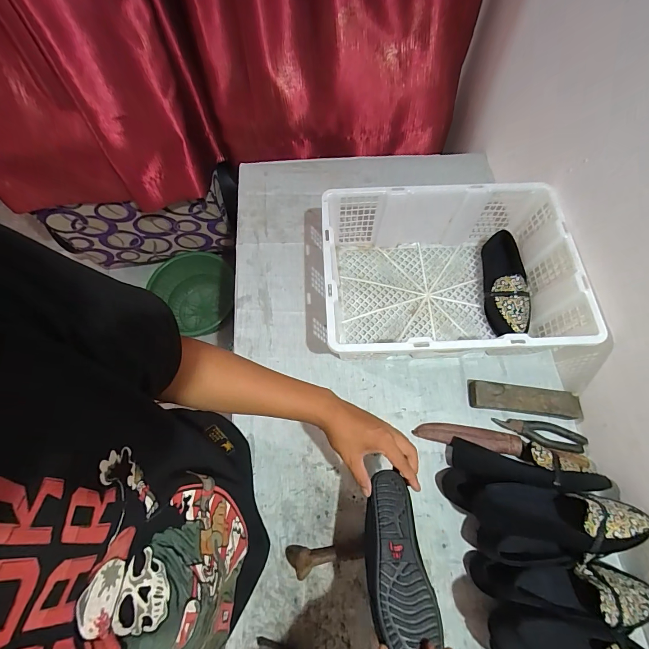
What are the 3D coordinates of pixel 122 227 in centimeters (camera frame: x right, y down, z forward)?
(-73.4, -35.5, 121.7)

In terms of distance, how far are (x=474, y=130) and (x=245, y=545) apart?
1194 mm

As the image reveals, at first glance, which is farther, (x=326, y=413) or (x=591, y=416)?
(x=591, y=416)

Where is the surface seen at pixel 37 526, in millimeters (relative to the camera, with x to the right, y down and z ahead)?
(-150, 105, 176)

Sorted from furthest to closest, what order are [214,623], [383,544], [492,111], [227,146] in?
[227,146], [492,111], [383,544], [214,623]

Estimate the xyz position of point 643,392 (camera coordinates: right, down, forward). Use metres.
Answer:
(0.498, 0.105, 0.539)

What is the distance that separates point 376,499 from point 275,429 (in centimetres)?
25.2

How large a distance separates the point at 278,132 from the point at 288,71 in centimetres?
15.9

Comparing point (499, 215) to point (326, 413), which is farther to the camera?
point (499, 215)

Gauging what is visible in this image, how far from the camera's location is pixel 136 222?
1.201m

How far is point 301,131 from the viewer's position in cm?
98.8

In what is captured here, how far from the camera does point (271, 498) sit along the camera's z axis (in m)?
0.631

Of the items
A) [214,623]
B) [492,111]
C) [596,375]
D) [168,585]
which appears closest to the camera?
[168,585]

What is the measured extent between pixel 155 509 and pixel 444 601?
1.870 ft

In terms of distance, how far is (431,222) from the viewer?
2.501 feet

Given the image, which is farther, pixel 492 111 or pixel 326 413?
pixel 492 111

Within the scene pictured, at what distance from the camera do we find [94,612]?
0.701ft

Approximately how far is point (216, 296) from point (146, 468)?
55.05 inches

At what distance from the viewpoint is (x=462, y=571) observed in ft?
1.959

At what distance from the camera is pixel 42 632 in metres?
0.181

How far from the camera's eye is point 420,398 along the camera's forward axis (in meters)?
0.699

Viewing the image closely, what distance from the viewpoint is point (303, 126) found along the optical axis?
974mm

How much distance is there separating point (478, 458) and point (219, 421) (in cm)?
47.4
